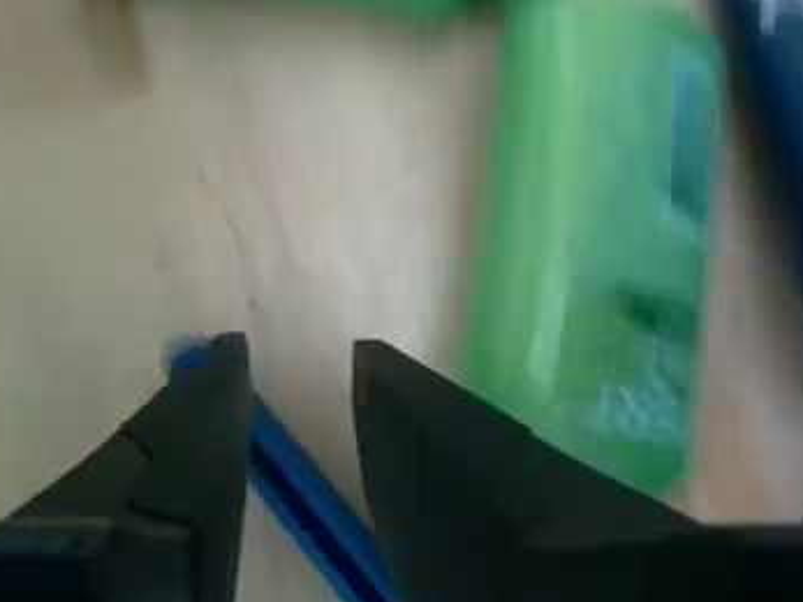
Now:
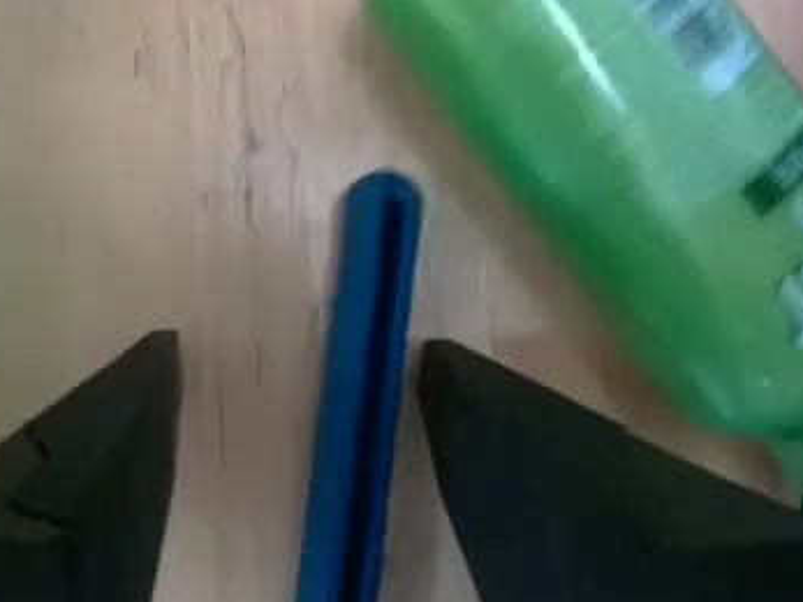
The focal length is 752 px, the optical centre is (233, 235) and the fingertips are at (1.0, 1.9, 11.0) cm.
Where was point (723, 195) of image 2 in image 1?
[604, 283]
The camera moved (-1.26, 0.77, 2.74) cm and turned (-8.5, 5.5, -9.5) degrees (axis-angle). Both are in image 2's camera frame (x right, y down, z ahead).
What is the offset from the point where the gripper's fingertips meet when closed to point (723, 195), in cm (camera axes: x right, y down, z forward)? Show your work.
Same point in image 1: (604, 283)
Lens distortion: small
With the camera's turn undone = (604, 283) rotated by (8.5, -5.5, 9.5) degrees = (514, 224)
Parallax in x = 514 - 723 = -209 px
Pixels from centre = 514 - 233 = 281 px
Depth = (focal length * move right - pixels from centre * move ahead) / parallax = (752 * (-1.26) - 281 * 2.74) / (-209) = (-947.52 - 769.94) / (-209) = -1717.46 / (-209) = 8.2 cm
Right of the camera = (x - centre x) * depth / focal length = (723 - 233) * 8.2 / 752 = 5.3 cm
Down from the camera = (y - centre y) * depth / focal length = (195 - 235) * 8.2 / 752 = -0.4 cm
Offset = (right, down, depth) - fingertips = (5.3, -0.4, 8.2) - (1.0, 1.9, 11.0) = (4.3, -2.3, -2.8) cm
Would closing now pinch that exact spot? no
